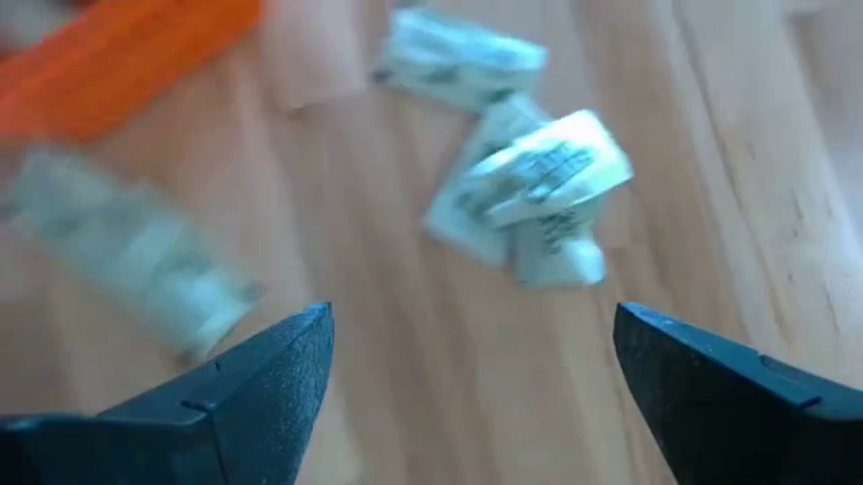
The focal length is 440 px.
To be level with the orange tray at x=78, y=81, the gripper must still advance 3.9 centimeters.
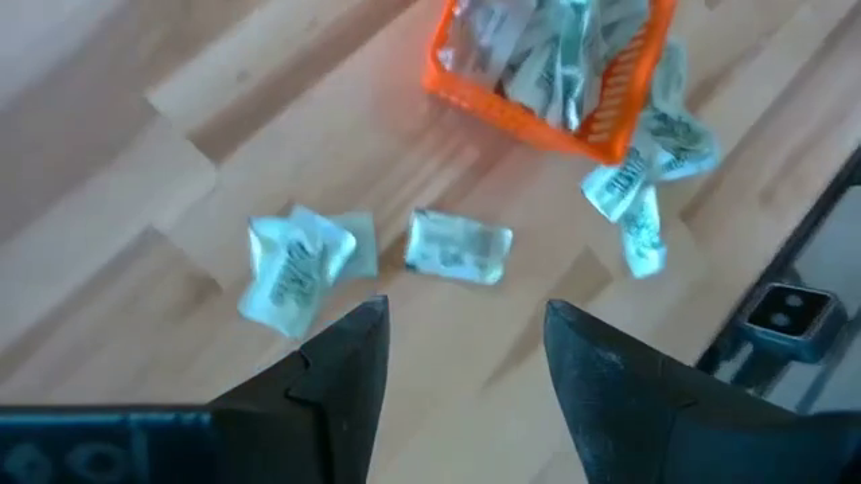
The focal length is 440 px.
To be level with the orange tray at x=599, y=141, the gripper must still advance 14.2 centimeters.
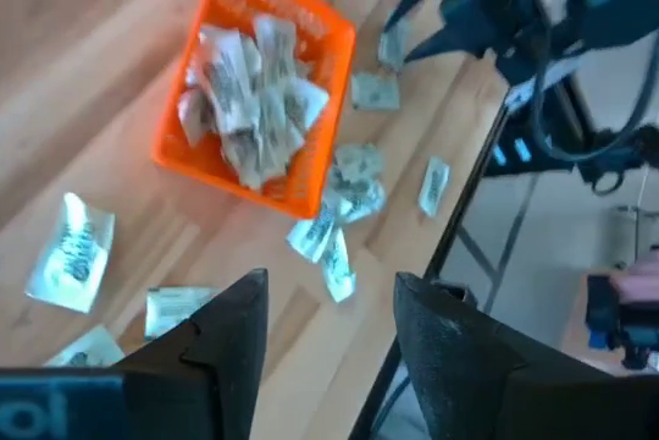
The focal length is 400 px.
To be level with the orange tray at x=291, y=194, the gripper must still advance 18.2 centimeters.
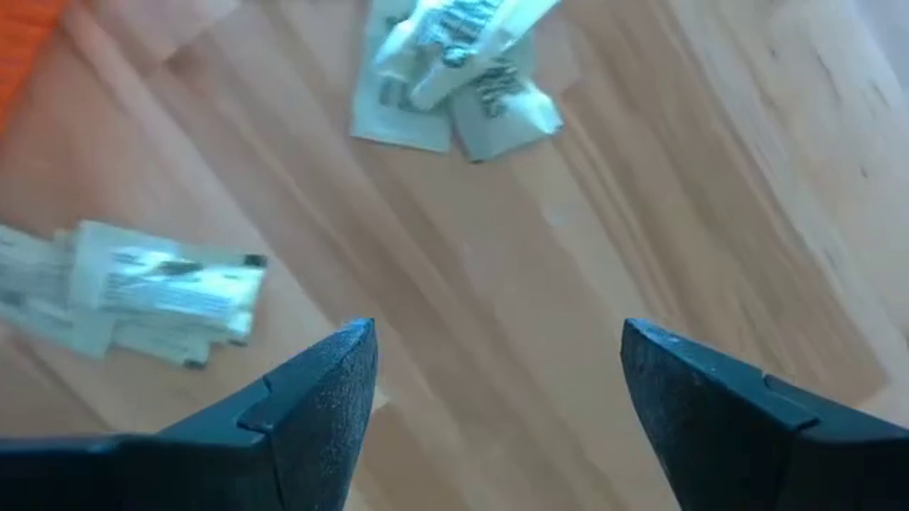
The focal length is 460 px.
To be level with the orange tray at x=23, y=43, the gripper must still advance 6.2 centimeters.
